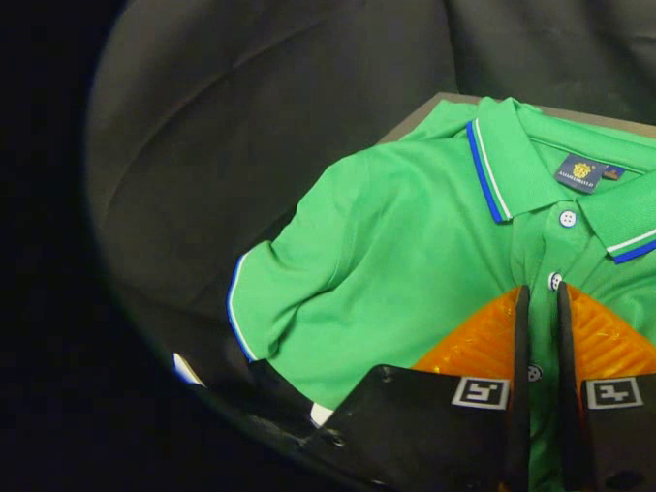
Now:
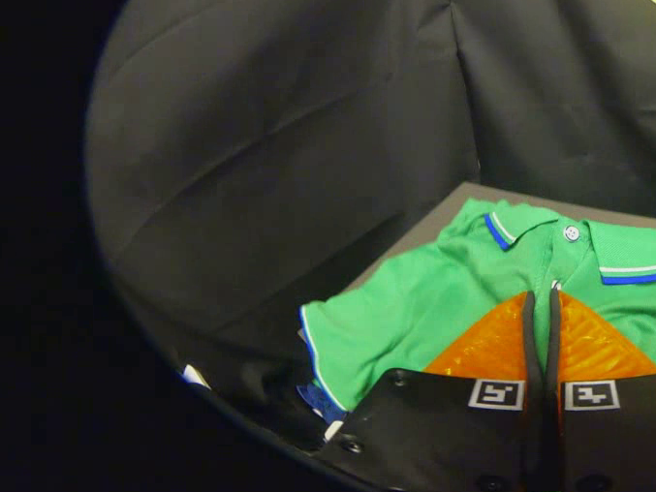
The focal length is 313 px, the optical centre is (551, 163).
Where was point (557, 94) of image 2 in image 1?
[545, 19]
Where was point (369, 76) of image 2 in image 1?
[343, 2]
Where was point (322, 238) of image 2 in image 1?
[289, 181]
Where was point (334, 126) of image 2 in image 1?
[303, 55]
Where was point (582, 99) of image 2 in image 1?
[573, 24]
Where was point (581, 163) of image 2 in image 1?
[570, 93]
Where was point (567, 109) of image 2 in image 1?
[555, 35]
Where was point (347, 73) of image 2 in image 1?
out of view
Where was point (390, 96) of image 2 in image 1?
[364, 21]
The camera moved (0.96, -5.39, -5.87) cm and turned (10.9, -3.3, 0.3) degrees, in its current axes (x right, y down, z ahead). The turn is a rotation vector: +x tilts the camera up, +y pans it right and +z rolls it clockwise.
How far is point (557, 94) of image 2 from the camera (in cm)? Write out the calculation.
Match in image 1: (545, 19)
Lens distortion: too large to triangulate
Depth ≈ 77.6 cm
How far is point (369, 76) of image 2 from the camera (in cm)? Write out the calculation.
Match in image 1: (343, 2)
Lens distortion: too large to triangulate
Depth ≈ 54.2 cm
